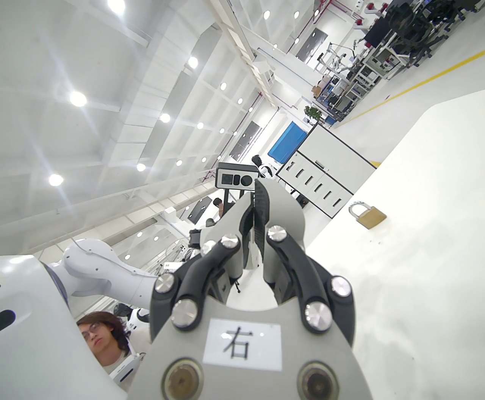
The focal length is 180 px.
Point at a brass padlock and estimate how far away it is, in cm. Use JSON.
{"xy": [371, 217], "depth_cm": 34.4}
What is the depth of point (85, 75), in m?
2.407
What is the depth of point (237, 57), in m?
4.450
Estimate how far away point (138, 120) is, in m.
3.314
